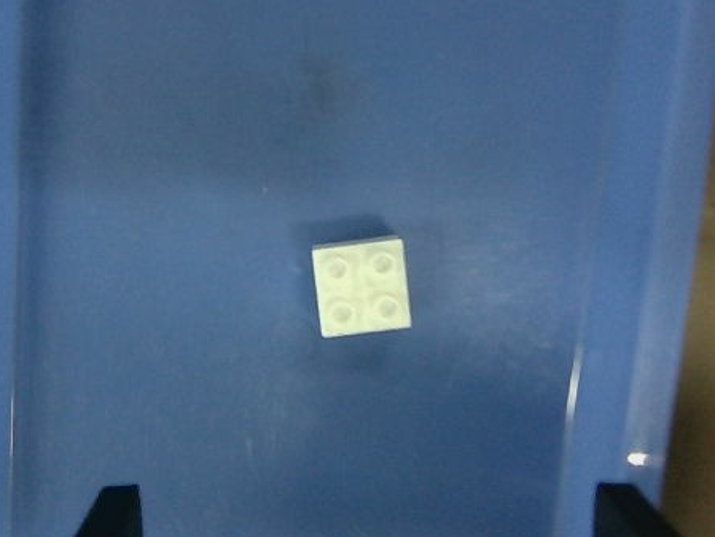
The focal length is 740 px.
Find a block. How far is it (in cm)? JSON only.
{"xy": [360, 274], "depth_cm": 25.8}
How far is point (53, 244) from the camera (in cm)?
27.8
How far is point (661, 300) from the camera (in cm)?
25.1
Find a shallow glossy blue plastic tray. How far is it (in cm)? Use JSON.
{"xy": [207, 59], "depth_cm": 27.1}
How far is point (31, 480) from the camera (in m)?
0.287
